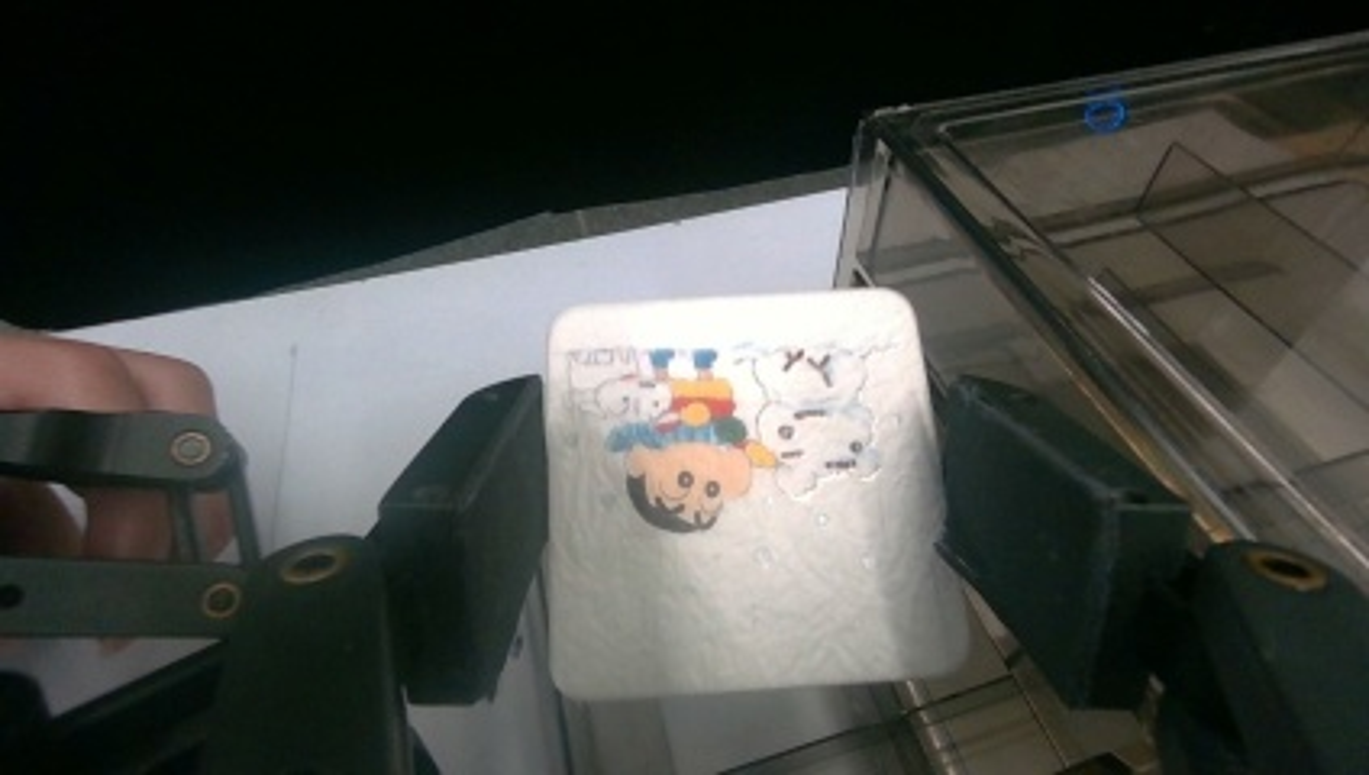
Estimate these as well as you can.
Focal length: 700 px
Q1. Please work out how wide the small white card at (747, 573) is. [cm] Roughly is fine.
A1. 5

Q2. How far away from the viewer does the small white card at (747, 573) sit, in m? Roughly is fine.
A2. 0.09

